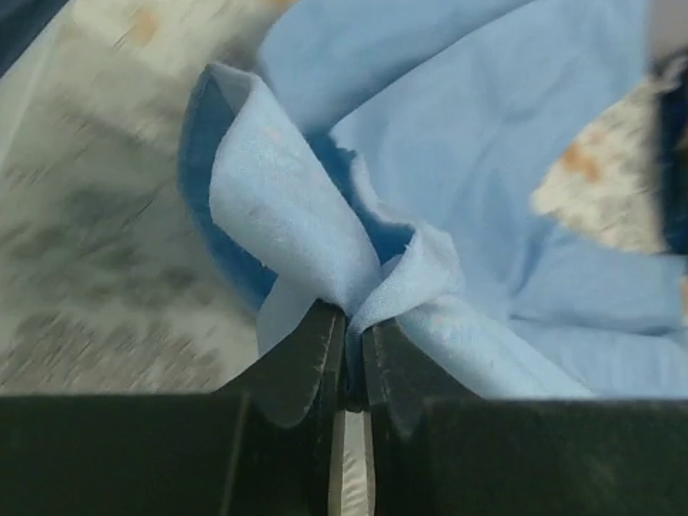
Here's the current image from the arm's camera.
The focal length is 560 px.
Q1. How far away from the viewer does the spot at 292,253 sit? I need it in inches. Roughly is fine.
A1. Looks like 5 inches.

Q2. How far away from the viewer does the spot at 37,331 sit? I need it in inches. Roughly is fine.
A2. Looks like 10 inches.

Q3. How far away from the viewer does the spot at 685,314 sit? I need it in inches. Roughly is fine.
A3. Looks like 24 inches.

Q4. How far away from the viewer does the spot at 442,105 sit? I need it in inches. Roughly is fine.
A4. Looks like 14 inches.

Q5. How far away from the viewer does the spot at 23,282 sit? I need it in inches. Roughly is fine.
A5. Looks like 10 inches.

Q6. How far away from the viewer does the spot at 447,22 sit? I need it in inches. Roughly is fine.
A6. Looks like 16 inches.

